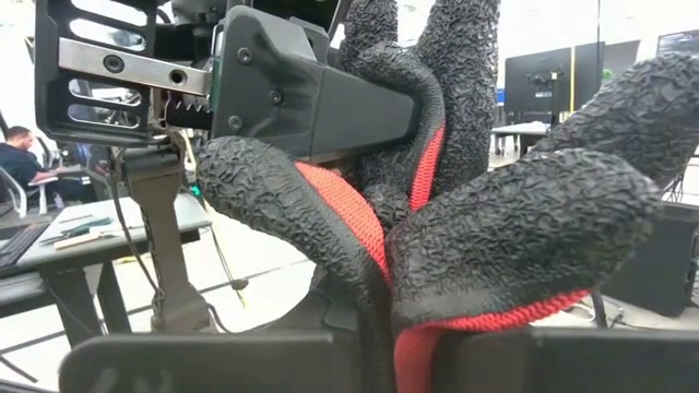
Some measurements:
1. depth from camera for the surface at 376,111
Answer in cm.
10.7
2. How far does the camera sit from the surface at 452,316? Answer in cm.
6.2
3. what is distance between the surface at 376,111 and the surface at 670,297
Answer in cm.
257.5
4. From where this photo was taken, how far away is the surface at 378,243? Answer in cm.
7.8
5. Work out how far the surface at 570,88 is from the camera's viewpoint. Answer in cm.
209.1
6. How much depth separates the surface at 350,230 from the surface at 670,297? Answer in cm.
183.0
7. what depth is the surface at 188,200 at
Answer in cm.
123.3
